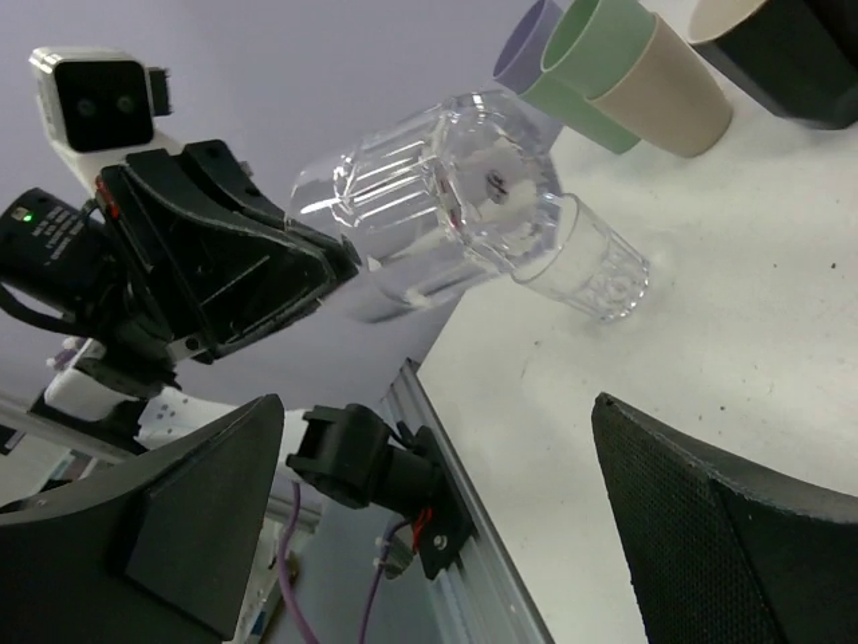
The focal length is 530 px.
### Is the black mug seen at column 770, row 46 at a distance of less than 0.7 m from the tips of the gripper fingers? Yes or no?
yes

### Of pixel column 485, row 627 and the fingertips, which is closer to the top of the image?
the fingertips

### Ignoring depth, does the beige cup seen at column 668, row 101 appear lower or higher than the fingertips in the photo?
higher

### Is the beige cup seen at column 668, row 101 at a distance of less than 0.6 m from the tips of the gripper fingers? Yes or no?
yes

